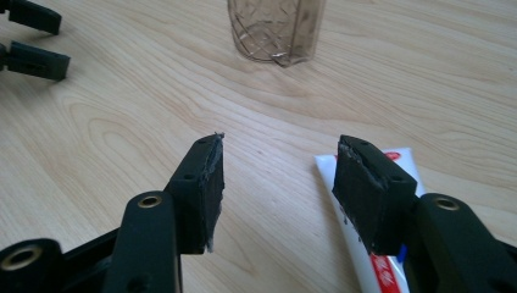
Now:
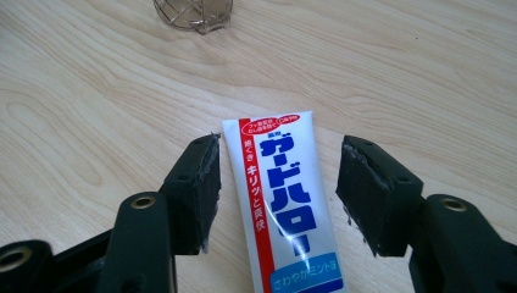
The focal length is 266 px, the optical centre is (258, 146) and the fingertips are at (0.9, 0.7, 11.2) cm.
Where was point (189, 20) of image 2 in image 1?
[270, 53]
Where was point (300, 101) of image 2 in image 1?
[390, 137]
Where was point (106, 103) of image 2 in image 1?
[193, 133]
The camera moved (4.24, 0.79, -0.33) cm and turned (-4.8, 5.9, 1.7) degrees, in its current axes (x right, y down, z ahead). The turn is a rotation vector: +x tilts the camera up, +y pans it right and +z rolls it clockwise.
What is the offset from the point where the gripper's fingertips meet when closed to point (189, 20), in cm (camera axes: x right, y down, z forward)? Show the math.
Match in image 1: (270, 53)
Lens distortion: small
Without the rotation = (270, 53) rotated by (4.8, -5.9, -1.7) degrees = (239, 27)
Shift in x = 239 − 189 = 50 px
Pixels from centre = 239 − 258 = -19 px
Depth = (focal length × move right − pixels from centre × move ahead) ÷ shift = (266 × 4.24 − (-19) × (-0.33)) ÷ 50 = (1127.84 − 6.27) ÷ 50 = 1121.57 ÷ 50 = 22.4 cm
Right of the camera = (x − centre x) × depth ÷ focal length = (189 − 258) × 22.4 ÷ 266 = -5.8 cm
Down from the camera = (y − centre y) × depth ÷ focal length = (20 − 146) × 22.4 ÷ 266 = -10.6 cm
From the fingertips = (right, down, depth) − fingertips = (-5.8, -10.6, 22.4) − (0.9, 0.7, 11.2) = (-6.7, -11.3, 11.2) cm
Is that point where the fingertips would close? no
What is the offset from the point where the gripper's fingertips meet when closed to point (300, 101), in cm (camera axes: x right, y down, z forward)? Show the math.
Match in image 1: (390, 137)
Lens distortion: small
Without the rotation = (390, 137) rotated by (4.8, -5.9, -1.7) degrees = (358, 112)
Shift in x = 358 − 300 = 58 px
Pixels from centre = 358 − 258 = 100 px
Depth = (focal length × move right − pixels from centre × move ahead) ÷ shift = (266 × 4.24 − 100 × (-0.33)) ÷ 58 = (1127.84 − (-33)) ÷ 58 = 1160.84 ÷ 58 = 20.0 cm
Right of the camera = (x − centre x) × depth ÷ focal length = (300 − 258) × 20.0 ÷ 266 = 3.2 cm
Down from the camera = (y − centre y) × depth ÷ focal length = (101 − 146) × 20.0 ÷ 266 = -3.4 cm
From the fingertips = (right, down, depth) − fingertips = (3.2, -3.4, 20.0) − (0.9, 0.7, 11.2) = (2.3, -4.1, 8.8) cm
Is that point where the fingertips would close? no
